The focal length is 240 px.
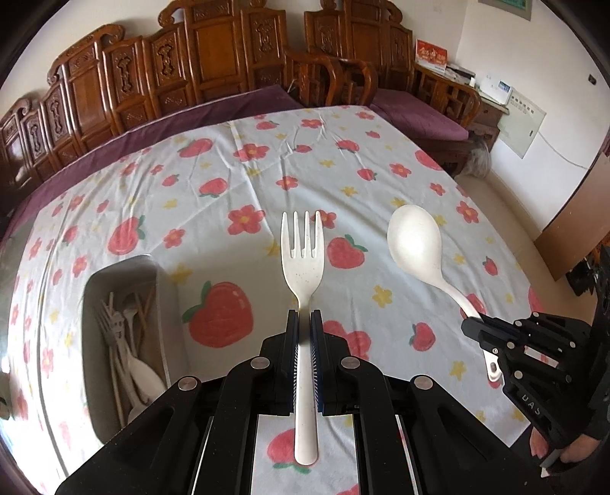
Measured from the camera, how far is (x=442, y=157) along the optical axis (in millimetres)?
890

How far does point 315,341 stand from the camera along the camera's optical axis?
0.093 meters

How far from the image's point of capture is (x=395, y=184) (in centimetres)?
37.6

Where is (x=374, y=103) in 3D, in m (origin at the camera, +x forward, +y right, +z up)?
(0.791, 0.293, 0.650)

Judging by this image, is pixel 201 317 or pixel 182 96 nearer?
pixel 201 317

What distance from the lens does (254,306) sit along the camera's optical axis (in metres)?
0.253

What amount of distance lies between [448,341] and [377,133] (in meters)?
0.472

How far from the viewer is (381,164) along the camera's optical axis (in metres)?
0.408

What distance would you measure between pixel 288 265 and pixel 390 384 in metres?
0.088

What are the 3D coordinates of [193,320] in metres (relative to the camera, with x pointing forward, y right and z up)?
(0.239, -0.127, -0.069)

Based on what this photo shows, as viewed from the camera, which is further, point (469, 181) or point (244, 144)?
point (469, 181)

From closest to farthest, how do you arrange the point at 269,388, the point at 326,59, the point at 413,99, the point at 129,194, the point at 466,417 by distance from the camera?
the point at 466,417
the point at 269,388
the point at 129,194
the point at 326,59
the point at 413,99

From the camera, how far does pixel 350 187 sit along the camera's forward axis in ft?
1.192

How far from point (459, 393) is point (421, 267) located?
0.186 metres

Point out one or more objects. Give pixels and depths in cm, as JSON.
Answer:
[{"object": "cream plastic fork", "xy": [302, 259], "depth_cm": 14.0}, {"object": "spoon", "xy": [416, 244], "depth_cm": 15.2}, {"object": "grey utensil box", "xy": [168, 328], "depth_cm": 19.5}]

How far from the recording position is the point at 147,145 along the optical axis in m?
0.655

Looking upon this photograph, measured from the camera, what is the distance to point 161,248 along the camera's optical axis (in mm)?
288

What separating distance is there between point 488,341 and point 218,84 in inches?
49.86
